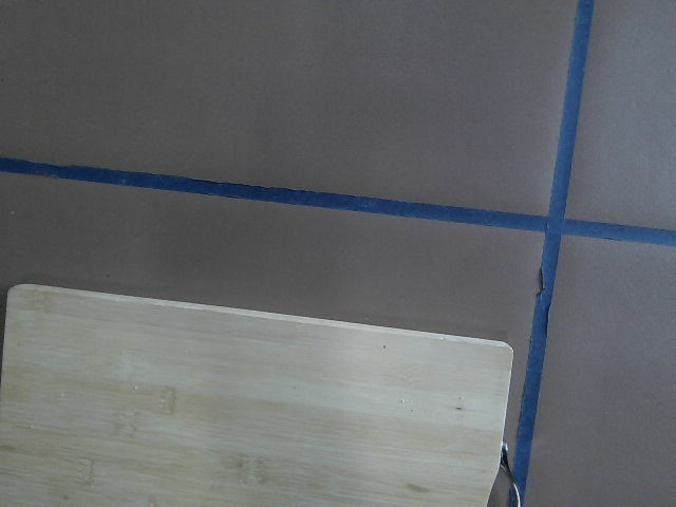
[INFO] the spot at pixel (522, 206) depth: 32.1 centimetres
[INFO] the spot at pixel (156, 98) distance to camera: 33.0 centimetres
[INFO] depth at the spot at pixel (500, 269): 32.3 centimetres
